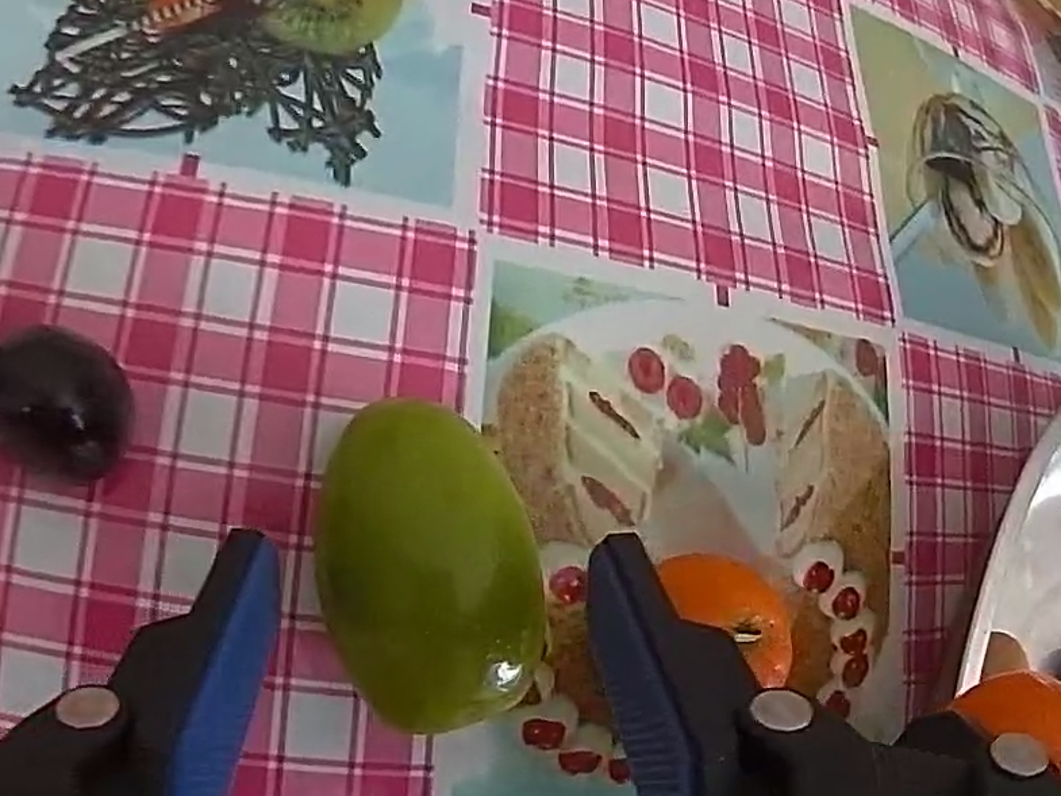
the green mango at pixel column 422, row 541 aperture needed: 3.5 centimetres.
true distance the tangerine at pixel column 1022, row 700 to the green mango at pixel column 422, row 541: 10.5 centimetres.
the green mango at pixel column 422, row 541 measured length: 5.4 centimetres.
